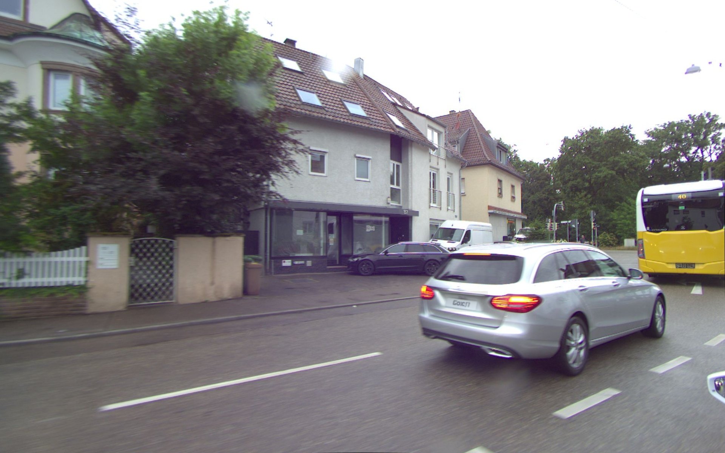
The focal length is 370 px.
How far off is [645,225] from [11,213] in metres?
17.7

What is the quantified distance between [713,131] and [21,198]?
94.8 metres

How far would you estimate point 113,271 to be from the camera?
8.75m

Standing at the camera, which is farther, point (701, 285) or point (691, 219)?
point (691, 219)

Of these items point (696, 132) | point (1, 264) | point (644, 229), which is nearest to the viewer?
point (1, 264)

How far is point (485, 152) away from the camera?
32218mm

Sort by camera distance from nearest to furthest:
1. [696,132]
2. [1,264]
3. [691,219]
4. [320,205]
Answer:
[1,264], [691,219], [320,205], [696,132]

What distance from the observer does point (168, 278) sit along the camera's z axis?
10.5 metres

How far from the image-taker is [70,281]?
330 inches

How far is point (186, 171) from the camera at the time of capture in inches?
329

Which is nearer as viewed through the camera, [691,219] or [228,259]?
[228,259]

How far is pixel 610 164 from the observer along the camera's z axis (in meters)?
57.0

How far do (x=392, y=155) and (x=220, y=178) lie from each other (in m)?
13.5

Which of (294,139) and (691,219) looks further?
(691,219)

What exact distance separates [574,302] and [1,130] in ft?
37.2

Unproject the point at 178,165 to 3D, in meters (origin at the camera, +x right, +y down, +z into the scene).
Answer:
(-4.22, -1.37, 8.39)

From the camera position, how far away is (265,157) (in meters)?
11.0

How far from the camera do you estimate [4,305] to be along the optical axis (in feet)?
25.9

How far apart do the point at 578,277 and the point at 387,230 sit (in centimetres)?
1686

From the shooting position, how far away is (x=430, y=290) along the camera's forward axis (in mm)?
4436

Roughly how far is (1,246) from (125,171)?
109 inches

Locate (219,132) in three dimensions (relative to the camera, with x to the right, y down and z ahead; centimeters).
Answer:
(-361, -230, 922)

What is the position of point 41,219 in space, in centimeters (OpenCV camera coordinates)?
(-852, -23, 978)
